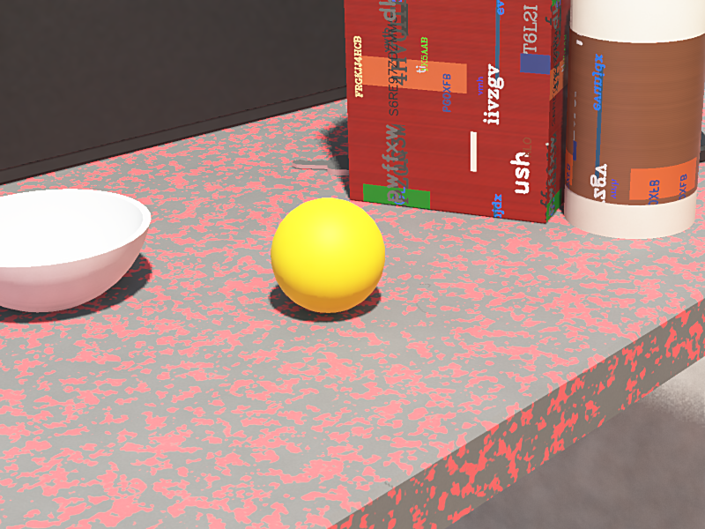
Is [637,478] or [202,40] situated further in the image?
[637,478]

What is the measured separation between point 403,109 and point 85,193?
0.465 feet

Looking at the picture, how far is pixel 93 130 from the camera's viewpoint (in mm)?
707

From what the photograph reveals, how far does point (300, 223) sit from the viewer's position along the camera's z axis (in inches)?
20.57

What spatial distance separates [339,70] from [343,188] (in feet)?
0.471

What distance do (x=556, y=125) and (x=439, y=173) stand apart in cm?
5.5

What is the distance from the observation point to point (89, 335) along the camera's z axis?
52.9cm

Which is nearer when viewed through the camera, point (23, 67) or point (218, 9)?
point (23, 67)

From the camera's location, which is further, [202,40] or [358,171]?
[202,40]

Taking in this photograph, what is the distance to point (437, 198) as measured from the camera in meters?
0.636

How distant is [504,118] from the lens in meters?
0.610

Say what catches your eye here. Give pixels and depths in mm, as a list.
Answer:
- ball [328, 255]: 516 mm

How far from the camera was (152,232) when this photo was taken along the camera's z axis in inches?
24.58

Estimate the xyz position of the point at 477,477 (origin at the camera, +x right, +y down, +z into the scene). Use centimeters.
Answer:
(4.0, 6.8, 46.2)

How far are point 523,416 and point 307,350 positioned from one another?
0.084 metres

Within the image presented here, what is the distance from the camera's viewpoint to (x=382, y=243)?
0.533 metres

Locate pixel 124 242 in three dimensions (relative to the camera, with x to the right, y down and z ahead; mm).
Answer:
(-85, -8, 537)

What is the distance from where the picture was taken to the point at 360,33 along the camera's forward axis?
2.039 feet
